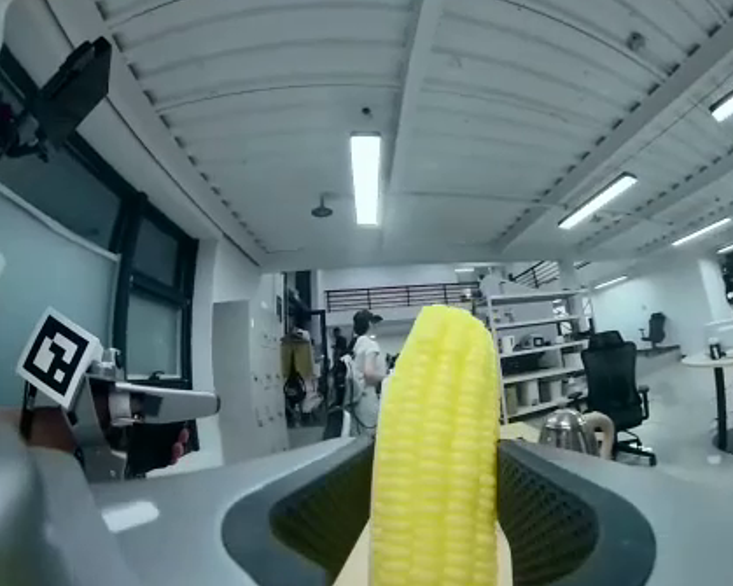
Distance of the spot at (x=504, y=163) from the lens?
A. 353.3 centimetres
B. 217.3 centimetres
B. 217.3 centimetres
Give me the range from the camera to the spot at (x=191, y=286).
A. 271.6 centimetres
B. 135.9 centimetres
A. 271.6 centimetres
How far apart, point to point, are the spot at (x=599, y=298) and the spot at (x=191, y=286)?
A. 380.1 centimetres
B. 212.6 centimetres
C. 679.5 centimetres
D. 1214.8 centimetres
C. 679.5 centimetres
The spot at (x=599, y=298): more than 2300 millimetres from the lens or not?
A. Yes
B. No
A. Yes
